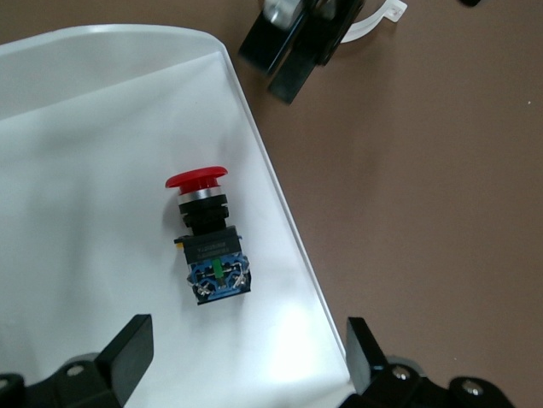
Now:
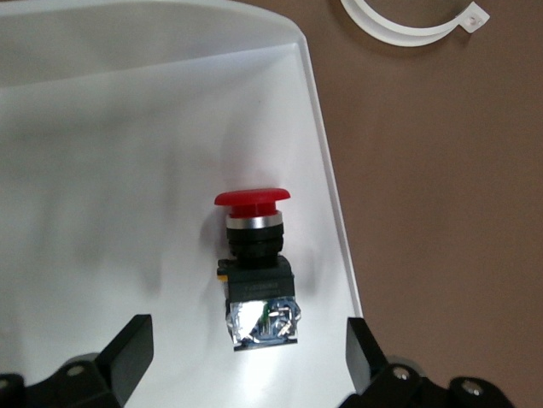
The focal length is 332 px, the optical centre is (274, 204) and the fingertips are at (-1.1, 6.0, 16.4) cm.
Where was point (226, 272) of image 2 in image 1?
[181, 240]
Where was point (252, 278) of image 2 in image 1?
[203, 241]
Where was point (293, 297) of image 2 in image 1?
[240, 252]
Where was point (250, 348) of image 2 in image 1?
[211, 300]
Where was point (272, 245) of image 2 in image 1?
[217, 212]
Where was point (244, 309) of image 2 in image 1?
[200, 268]
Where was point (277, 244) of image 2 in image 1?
[221, 211]
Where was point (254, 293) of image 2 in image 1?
[207, 253]
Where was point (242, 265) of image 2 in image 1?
[195, 234]
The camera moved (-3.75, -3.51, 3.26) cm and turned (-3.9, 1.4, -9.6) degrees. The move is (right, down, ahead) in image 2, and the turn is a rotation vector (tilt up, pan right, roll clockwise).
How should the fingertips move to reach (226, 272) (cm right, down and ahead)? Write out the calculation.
Match in image 1: (181, 240)
Lens distortion: small
With the camera's turn undone = (181, 240) rotated by (3.9, -1.4, 9.6) degrees = (170, 201)
Disparity in y = 201 - 272 = -71 px
Pixels from centre = 201 - 204 = -3 px
Depth = (focal length × move down - pixels from centre × move ahead) / disparity = (332 × (-3.51) - (-3) × 3.26) / (-71) = (-1165.32 - (-9.78)) / (-71) = -1155.54 / (-71) = 16.3 cm
Right of the camera = (x - centre x) × depth / focal length = (226 - 274) × 16.3 / 332 = -2.4 cm
Down from the camera = (y - centre y) × depth / focal length = (272 - 204) × 16.3 / 332 = 3.3 cm
Offset = (right, down, depth) - fingertips = (-2.4, 3.3, 16.3) - (-1.1, 6.0, 16.4) = (-1.3, -2.7, -0.1) cm
Between the fingers? no
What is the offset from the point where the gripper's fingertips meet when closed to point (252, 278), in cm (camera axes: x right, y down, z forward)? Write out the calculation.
Match in image 1: (203, 241)
Lens distortion: small
With the camera's turn undone = (203, 241) rotated by (3.9, -1.4, 9.6) degrees = (191, 205)
Disparity in y = 205 - 278 = -73 px
Pixels from centre = 205 - 204 = 1 px
Depth = (focal length × move down - pixels from centre × move ahead) / disparity = (332 × (-3.51) - 1 × 3.26) / (-73) = (-1165.32 - 3.26) / (-73) = -1168.58 / (-73) = 16.0 cm
Right of the camera = (x - centre x) × depth / focal length = (252 - 274) × 16.0 / 332 = -1.1 cm
Down from the camera = (y - centre y) × depth / focal length = (278 - 204) × 16.0 / 332 = 3.6 cm
Offset = (right, down, depth) - fingertips = (-1.1, 3.6, 16.0) - (-1.1, 6.0, 16.4) = (0.0, -2.4, -0.4) cm
Between the fingers? no
